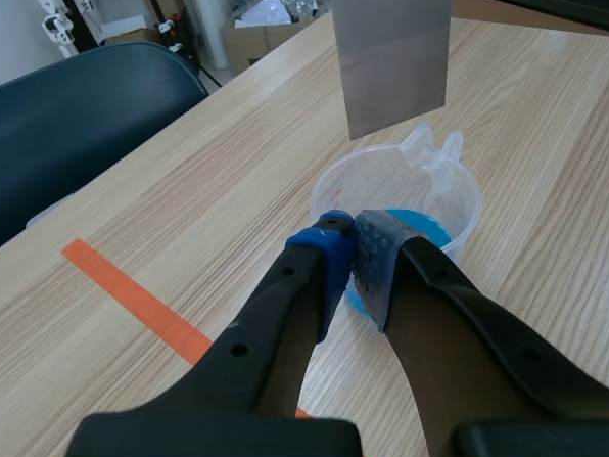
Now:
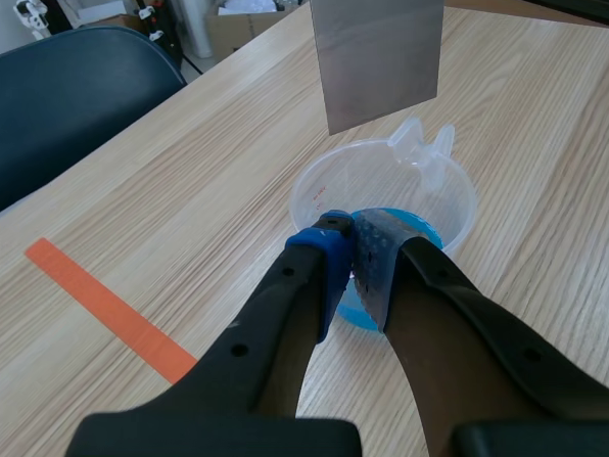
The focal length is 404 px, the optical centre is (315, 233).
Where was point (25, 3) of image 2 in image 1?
[52, 20]
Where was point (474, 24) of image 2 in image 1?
[484, 34]
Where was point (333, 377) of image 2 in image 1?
[349, 365]
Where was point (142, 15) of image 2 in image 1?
[162, 29]
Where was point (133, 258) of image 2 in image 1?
[162, 256]
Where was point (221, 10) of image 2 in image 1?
[237, 23]
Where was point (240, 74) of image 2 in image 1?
[259, 84]
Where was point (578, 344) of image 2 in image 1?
[582, 335]
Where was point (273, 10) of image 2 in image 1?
[288, 22]
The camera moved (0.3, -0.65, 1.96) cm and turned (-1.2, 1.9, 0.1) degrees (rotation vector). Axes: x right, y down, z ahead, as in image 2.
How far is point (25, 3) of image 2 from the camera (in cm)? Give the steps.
Same point in image 1: (52, 20)
Lens distortion: small
With the camera's turn undone = (52, 20) rotated by (1.2, -1.9, -0.1) degrees = (29, 5)
Parallax in x = 29 - 25 = 4 px, too small to triangulate
Depth by eye ~ 132.1 cm
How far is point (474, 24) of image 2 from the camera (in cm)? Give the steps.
Same point in image 1: (484, 34)
Lens distortion: small
With the camera's turn undone = (484, 34) rotated by (1.2, -1.9, -0.1) degrees = (470, 26)
Parallax in x = 470 - 474 = -4 px, too small to triangulate
Depth by eye ~ 49.1 cm
